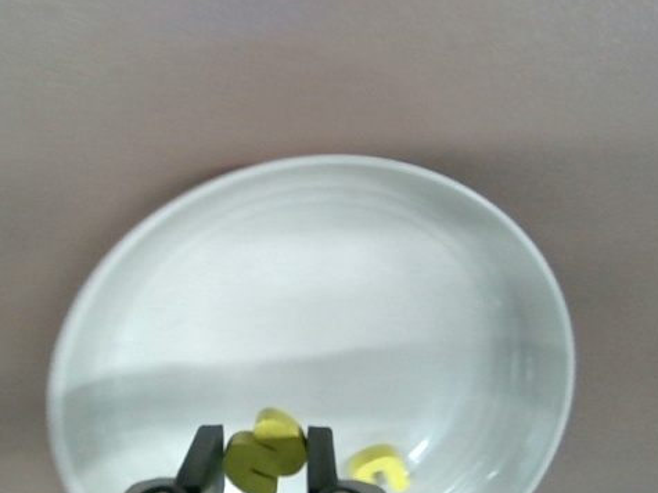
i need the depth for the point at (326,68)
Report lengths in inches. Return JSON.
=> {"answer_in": 7.6}
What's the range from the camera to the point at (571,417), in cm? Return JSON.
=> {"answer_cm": 25.2}
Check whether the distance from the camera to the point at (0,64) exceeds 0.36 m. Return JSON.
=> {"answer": false}
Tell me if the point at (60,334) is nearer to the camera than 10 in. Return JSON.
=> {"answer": true}
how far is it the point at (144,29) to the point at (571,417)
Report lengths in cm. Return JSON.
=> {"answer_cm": 24.4}
